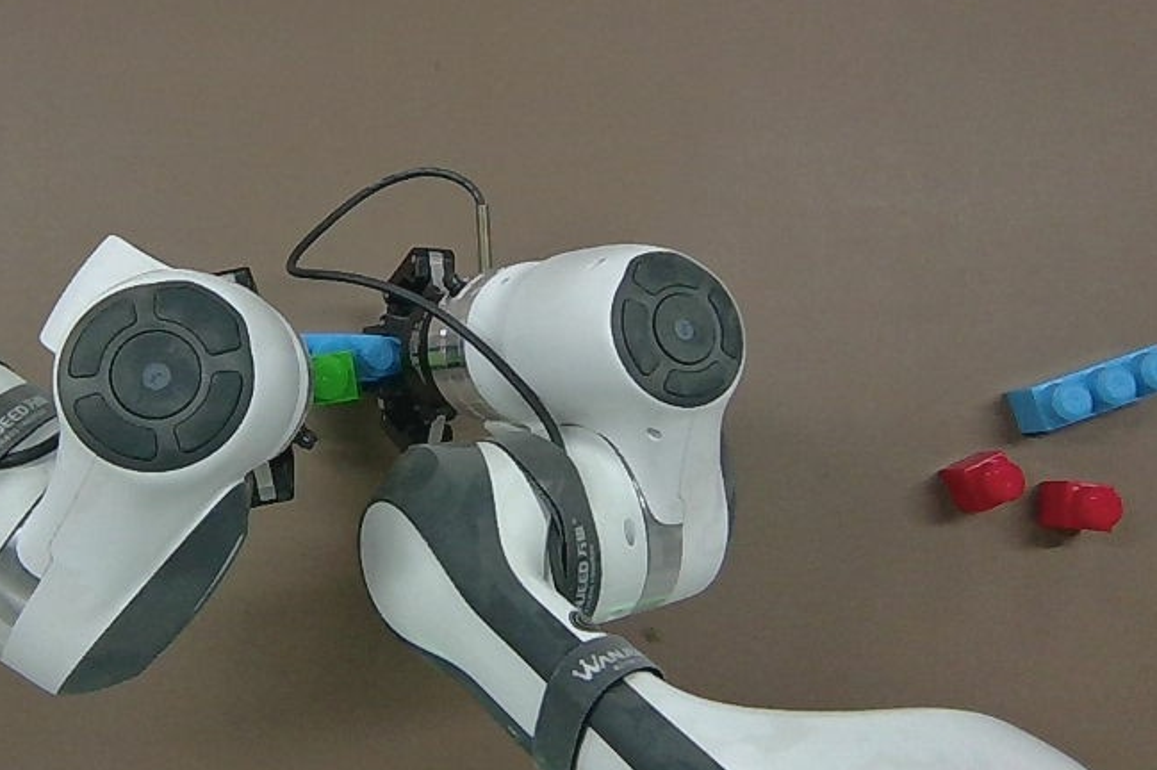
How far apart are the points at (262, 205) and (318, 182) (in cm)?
4.3
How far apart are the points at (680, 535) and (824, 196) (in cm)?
40.2
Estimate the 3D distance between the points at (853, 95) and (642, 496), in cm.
45.6
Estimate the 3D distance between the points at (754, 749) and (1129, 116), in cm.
67.2
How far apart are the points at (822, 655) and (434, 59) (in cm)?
49.7
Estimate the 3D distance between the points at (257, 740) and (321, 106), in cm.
44.3
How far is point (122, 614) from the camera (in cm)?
46.0
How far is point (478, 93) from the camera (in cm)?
87.9
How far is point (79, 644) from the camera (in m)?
0.459
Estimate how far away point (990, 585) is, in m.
0.840
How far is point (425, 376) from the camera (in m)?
0.703
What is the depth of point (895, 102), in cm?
88.0
